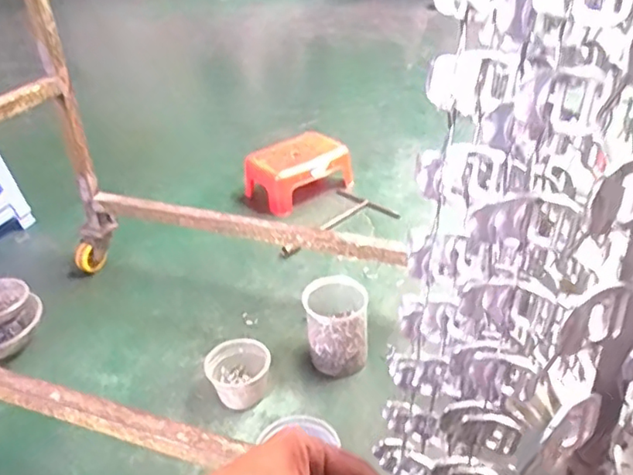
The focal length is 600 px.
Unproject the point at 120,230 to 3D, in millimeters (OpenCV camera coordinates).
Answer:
(-435, -16, 1341)

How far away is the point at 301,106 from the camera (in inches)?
85.52

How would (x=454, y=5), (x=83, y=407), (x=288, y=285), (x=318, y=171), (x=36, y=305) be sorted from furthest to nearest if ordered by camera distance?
(x=318, y=171) > (x=288, y=285) > (x=36, y=305) > (x=83, y=407) > (x=454, y=5)

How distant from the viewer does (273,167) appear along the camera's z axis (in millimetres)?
1539

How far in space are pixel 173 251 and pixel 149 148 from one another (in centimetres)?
52.7

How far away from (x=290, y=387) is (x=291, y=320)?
0.170 m

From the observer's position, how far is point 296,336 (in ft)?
3.691

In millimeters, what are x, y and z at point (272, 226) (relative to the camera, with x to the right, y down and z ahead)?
(-84, -21, 1141)

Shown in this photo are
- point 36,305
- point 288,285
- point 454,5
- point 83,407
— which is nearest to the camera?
point 454,5

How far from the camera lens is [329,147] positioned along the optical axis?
5.031 ft

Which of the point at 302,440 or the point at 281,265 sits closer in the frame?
the point at 302,440

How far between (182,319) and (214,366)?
0.206 metres

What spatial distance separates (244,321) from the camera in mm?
1148

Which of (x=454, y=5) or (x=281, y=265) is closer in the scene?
(x=454, y=5)

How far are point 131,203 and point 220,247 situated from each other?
21.5 cm

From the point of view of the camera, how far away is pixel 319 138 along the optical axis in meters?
1.552

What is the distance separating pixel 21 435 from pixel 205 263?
53.0cm

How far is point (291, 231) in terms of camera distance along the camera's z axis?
1.106 m

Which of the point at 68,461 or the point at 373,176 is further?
the point at 373,176

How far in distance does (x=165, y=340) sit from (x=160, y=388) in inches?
4.08

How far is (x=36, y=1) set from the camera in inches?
41.38

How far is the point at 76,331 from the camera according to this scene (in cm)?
120.5

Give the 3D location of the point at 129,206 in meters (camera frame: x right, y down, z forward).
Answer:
(-0.395, -0.065, 1.278)
